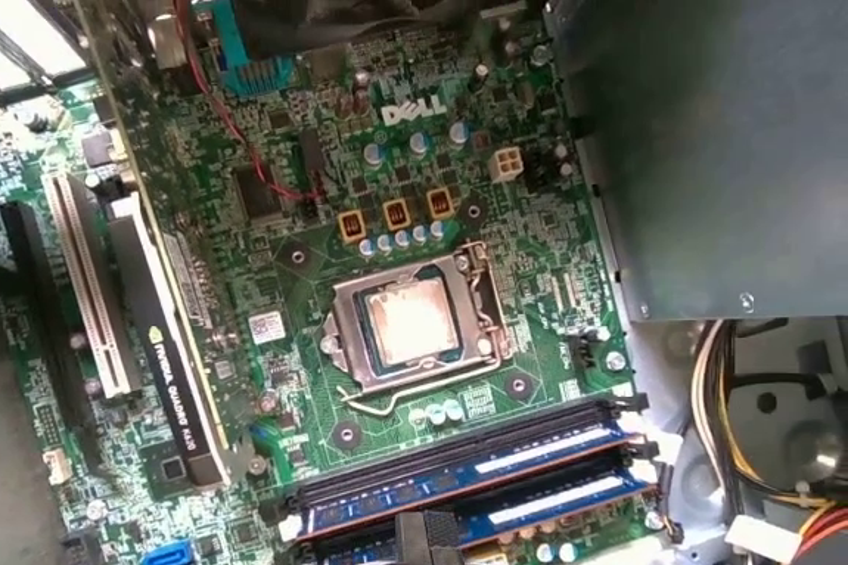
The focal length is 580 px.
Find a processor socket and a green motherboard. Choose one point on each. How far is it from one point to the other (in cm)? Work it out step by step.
Processor socket: at (410, 323), depth ≈ 23.6 cm
Green motherboard: at (410, 195), depth ≈ 24.0 cm
Offset across the image ≈ 5.3 cm
Depth offset = 24.0 - 23.6 = 0.4 cm
Distance = sqrt(offset across the image^2 + depth offset^2) = sqrt(5.3^2 + 0.4^2) = 5.3 cm
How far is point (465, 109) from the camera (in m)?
0.240
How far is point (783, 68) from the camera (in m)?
0.148
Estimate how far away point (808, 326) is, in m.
0.266
